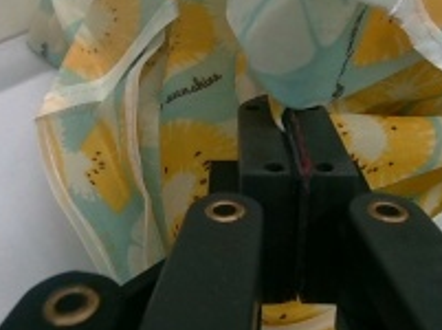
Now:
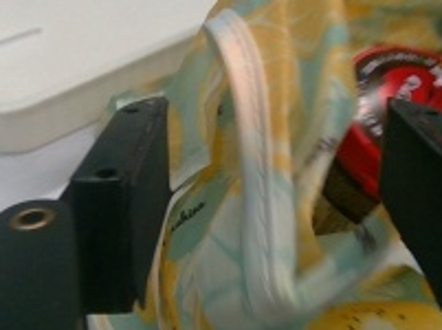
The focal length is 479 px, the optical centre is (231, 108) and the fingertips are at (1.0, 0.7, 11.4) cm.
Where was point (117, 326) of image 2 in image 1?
[82, 206]
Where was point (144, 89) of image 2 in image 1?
out of view
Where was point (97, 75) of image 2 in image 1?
out of view
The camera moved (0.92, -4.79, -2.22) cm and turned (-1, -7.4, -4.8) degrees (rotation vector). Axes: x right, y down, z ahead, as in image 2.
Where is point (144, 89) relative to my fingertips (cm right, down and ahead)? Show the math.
In image 1: out of view, so can't triangulate
Depth: about 22.6 cm
Right of the camera = (x - centre x) * depth / focal length = (144 - 231) * 22.6 / 479 = -4.1 cm
Down from the camera = (y - centre y) * depth / focal length = (89 - 108) * 22.6 / 479 = -0.9 cm
Offset = (right, down, depth) - fingertips = (-4.1, -0.9, 22.6) - (1.0, 0.7, 11.4) = (-5.1, -1.6, 11.2) cm
Between the fingers? no
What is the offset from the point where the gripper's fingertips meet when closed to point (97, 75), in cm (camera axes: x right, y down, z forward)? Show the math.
In image 1: out of view, so can't triangulate
Depth: about 20.1 cm
Right of the camera = (x - centre x) * depth / focal length = (97 - 231) * 20.1 / 479 = -5.6 cm
Down from the camera = (y - centre y) * depth / focal length = (75 - 108) * 20.1 / 479 = -1.4 cm
Offset = (right, down, depth) - fingertips = (-5.6, -1.4, 20.1) - (1.0, 0.7, 11.4) = (-6.6, -2.1, 8.7) cm
Between the fingers? no
